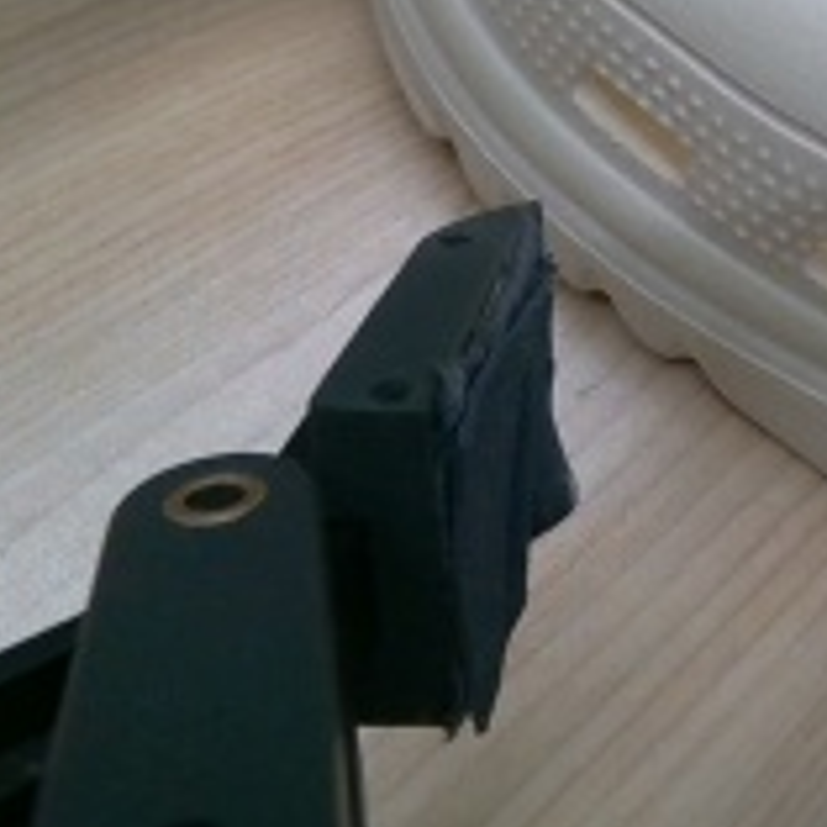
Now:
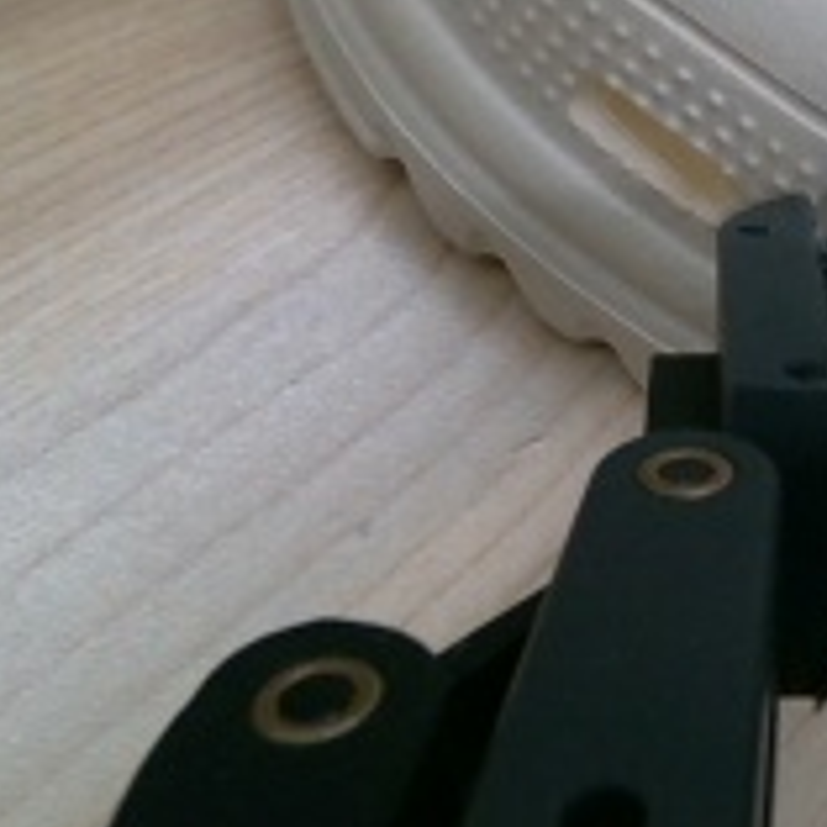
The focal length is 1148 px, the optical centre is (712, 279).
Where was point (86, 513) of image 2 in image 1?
[248, 433]
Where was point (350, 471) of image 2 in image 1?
hidden
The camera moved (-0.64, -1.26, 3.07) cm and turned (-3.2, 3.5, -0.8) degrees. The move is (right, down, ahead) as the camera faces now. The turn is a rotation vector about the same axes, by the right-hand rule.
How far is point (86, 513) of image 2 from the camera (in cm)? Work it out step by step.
Match in image 1: (248, 433)
Lens distortion: small
With the camera's turn undone = (248, 433) rotated by (3.2, -3.5, 0.8) degrees = (166, 364)
Shift in y = 364 - 513 = -149 px
Pixels from centre = 364 - 279 = 85 px
Depth = (focal length * move down - pixels from centre * move ahead) / shift = (1148 * (-1.26) - 85 * 3.07) / (-149) = (-1446.48 - 260.95) / (-149) = -1707.43 / (-149) = 11.5 cm
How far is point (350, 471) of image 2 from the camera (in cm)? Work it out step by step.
Match in image 1: hidden, so can't triangulate
Estimated depth ≈ 12.4 cm
